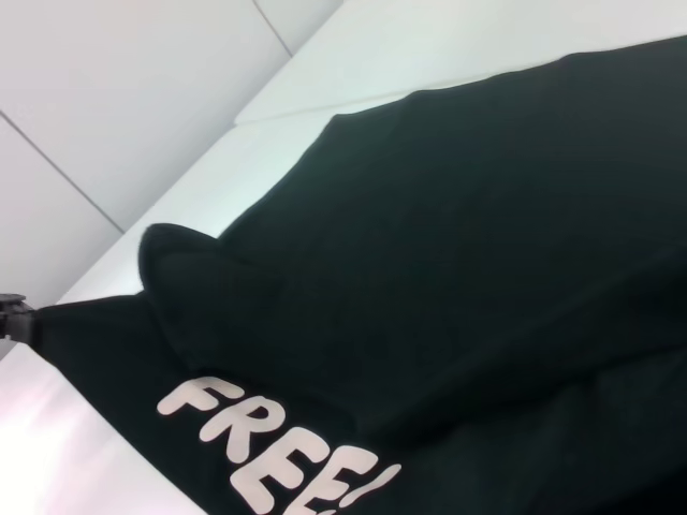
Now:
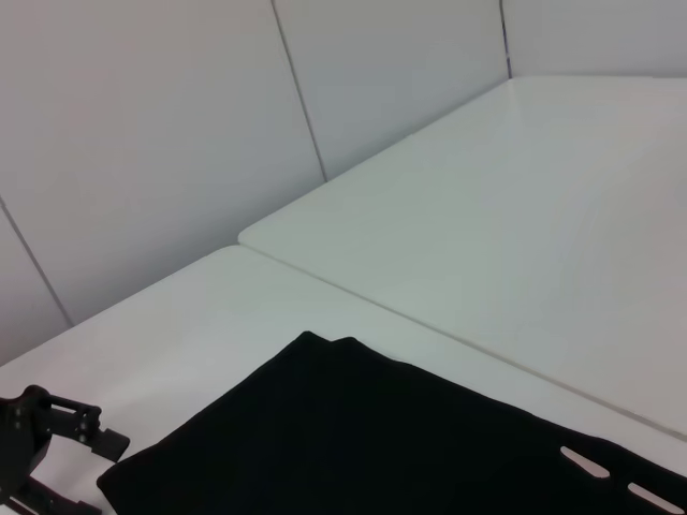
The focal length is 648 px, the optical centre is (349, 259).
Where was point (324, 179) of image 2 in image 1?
[289, 54]
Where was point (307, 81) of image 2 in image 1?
out of view
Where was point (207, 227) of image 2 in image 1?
[204, 122]
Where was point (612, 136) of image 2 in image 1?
out of view
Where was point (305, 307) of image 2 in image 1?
[300, 127]
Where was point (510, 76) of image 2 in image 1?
out of view
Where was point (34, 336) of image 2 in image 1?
[97, 248]
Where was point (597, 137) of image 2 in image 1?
out of view
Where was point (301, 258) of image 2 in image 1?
[287, 104]
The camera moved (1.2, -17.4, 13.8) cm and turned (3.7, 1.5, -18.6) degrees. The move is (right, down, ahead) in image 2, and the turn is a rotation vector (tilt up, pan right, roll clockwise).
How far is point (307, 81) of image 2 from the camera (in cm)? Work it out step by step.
Same point in image 1: out of view, so can't triangulate
Depth ≈ 92.2 cm
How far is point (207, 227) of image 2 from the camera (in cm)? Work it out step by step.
Same point in image 1: (204, 122)
Lens distortion: small
Without the rotation = (204, 122) rotated by (-3.7, -1.5, 18.6) degrees = (233, 123)
Disparity in y = 123 - 227 = -104 px
Pixels from centre = 123 - 259 = -136 px
Depth = (focal length · move down - pixels from centre · move ahead) / disparity = (648 · (-17.4) - (-136) · 13.8) / (-104) = (-11275.2 - (-1876.8)) / (-104) = -9398.4 / (-104) = 90.4 cm
